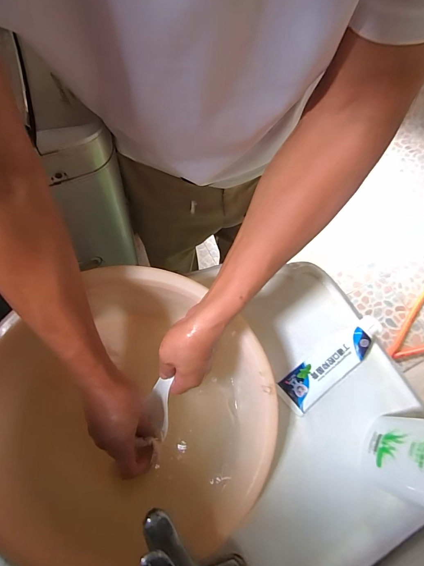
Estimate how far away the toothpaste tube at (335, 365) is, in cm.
45.0
